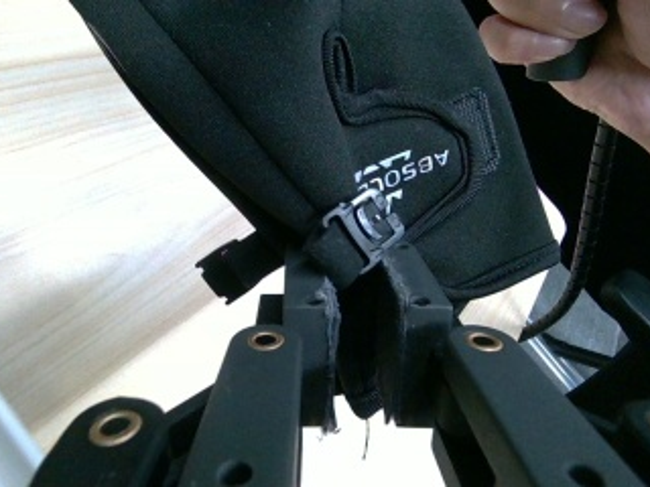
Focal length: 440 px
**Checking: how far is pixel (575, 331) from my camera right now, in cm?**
141.1

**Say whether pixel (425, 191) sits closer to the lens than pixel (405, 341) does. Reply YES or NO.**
NO.

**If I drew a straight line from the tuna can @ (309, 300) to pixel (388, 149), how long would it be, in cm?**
Can't see any tuna can.

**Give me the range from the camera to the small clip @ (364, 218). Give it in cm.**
9.4

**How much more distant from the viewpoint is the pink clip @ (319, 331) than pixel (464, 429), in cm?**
Can't see any pink clip.

